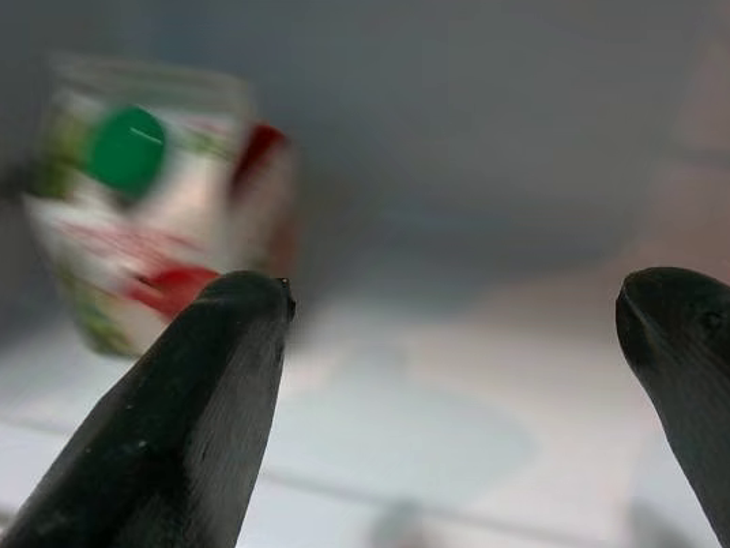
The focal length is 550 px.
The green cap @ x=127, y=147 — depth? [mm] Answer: About 174 millimeters.
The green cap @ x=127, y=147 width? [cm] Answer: 2.3 centimeters, roughly.
